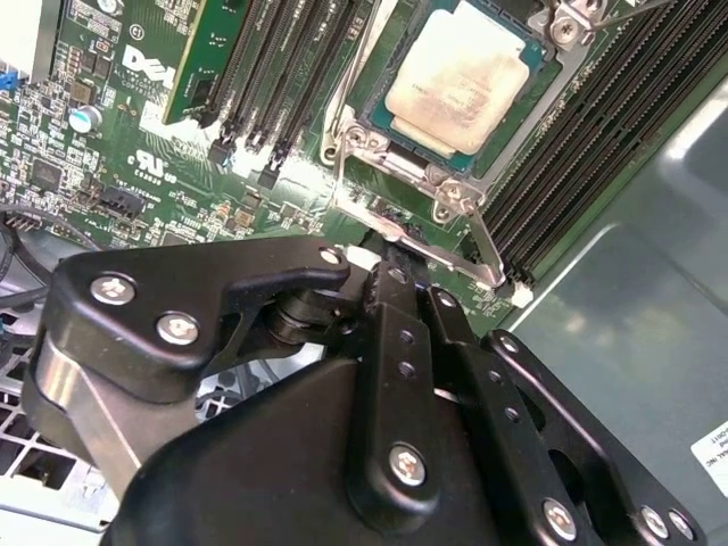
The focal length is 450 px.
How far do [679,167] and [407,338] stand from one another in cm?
15.4

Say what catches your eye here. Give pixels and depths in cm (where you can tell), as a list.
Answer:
- thin metal locking lever [469,267]
- cpu cover [400,159]: 18.3 cm

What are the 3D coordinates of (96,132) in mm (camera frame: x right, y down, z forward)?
(-107, -56, 179)

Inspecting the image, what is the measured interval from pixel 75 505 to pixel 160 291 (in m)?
0.17

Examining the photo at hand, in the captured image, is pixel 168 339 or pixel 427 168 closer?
pixel 168 339

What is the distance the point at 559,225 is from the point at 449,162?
0.06 metres

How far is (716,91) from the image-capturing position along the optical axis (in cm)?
17.4

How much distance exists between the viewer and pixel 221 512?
0.05 m

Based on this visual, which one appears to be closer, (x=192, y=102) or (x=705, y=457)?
(x=705, y=457)

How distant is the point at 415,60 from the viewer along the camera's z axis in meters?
0.16

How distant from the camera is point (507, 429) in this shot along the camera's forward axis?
0.08m

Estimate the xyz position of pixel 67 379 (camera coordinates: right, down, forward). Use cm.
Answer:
(-4.5, 1.7, 6.8)

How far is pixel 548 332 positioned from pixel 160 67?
7.70 inches

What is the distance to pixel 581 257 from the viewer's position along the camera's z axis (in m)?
0.21

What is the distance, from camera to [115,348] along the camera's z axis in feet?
0.21

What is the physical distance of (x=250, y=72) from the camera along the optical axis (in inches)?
6.54

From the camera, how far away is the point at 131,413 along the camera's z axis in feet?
0.21

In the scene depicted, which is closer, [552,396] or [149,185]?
[552,396]
